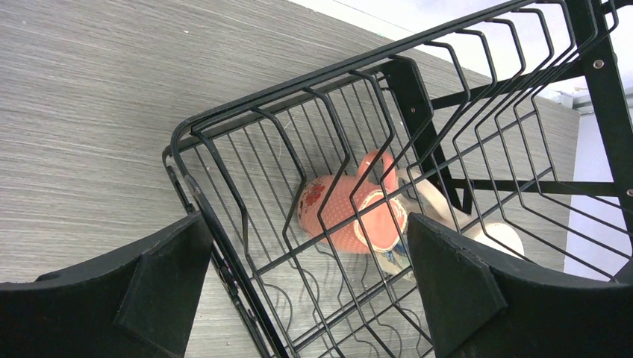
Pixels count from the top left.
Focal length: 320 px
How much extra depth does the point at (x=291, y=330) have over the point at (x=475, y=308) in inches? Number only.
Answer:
11.4
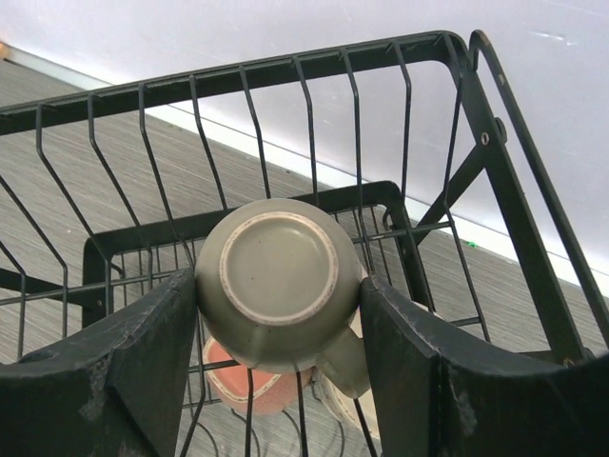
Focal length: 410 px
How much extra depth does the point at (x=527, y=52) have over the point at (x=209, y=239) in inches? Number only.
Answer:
4.1
